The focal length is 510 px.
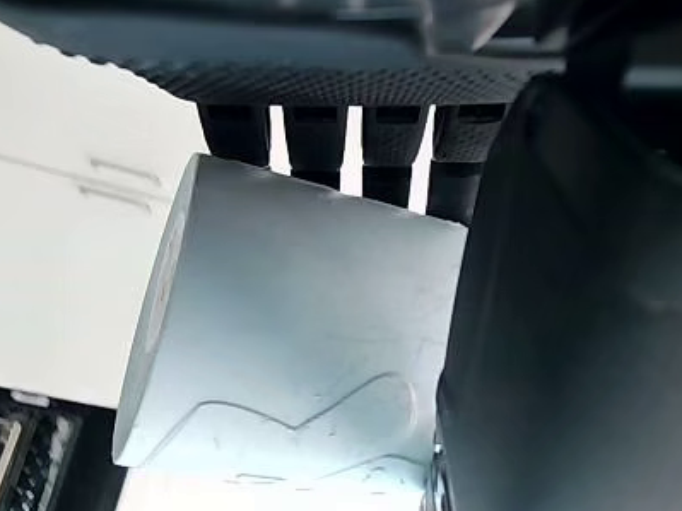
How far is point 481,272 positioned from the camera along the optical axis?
0.061 m

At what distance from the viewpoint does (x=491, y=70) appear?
6.5cm

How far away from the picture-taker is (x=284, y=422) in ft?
0.323

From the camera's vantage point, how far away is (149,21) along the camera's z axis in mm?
54

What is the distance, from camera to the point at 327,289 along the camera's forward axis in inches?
3.87

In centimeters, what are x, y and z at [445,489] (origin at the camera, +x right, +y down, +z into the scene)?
(1.6, 3.5, 7.7)

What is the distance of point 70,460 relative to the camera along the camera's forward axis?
90.1cm

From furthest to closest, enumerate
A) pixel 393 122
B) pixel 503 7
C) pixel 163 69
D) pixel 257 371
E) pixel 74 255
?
pixel 74 255
pixel 393 122
pixel 257 371
pixel 163 69
pixel 503 7

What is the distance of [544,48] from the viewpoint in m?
0.056

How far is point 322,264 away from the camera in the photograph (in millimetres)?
99

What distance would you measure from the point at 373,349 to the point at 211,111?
6.4cm

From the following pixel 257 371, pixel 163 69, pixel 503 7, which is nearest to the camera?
pixel 503 7

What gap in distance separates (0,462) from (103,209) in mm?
471

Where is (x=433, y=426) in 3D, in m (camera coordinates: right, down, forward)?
(0.018, 0.033, 0.102)

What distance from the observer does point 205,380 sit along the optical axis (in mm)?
94

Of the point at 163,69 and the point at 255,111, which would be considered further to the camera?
the point at 255,111

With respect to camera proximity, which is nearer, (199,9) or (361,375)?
(199,9)

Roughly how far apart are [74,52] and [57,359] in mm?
998

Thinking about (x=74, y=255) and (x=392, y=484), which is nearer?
(x=392, y=484)

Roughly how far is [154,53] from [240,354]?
54 mm

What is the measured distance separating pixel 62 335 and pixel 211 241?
966 mm

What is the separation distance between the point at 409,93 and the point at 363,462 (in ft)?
0.230

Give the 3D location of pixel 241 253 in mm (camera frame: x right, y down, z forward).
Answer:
(-19, 0, 96)
